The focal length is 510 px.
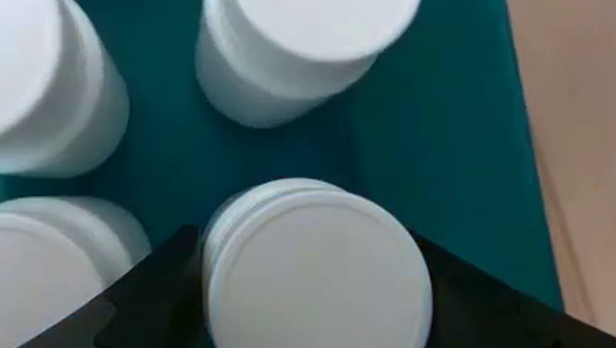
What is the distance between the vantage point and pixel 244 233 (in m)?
0.079

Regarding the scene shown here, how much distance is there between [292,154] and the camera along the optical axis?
0.152 meters

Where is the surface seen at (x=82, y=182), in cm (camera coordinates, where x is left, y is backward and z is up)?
(6.3, -13.7, -0.2)

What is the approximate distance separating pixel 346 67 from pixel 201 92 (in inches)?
2.77

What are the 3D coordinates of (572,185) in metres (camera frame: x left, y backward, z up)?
(-0.088, -0.182, -0.004)

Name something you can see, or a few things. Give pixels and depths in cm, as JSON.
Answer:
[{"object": "bottle", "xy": [316, 298], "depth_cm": 8.1}]

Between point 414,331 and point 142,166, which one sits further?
point 142,166

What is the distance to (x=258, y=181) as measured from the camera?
0.150 metres

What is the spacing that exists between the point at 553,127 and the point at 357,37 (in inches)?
4.73

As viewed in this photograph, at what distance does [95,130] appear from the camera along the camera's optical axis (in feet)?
0.347

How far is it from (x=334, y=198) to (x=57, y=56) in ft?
0.156

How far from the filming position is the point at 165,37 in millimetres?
146

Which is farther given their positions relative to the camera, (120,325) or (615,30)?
(615,30)

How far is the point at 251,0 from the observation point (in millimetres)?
83

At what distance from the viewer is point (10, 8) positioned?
0.071 meters

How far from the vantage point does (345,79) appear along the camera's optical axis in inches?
3.83

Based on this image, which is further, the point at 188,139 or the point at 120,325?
the point at 188,139
